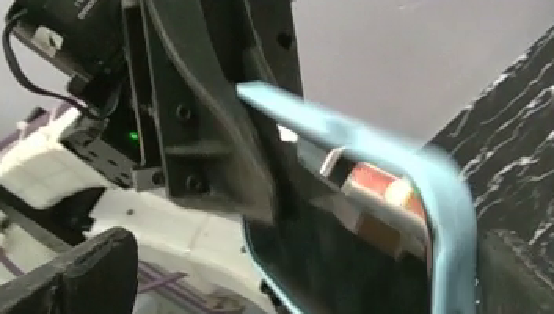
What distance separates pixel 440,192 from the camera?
14.1 cm

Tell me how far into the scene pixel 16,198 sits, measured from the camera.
61.1 cm

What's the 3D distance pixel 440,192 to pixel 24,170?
49.2 cm

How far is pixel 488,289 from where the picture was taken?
13.6 cm

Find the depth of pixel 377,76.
84.0 cm

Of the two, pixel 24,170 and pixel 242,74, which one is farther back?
pixel 24,170

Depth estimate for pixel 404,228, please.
16.7 cm

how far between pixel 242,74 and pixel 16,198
39.2 cm

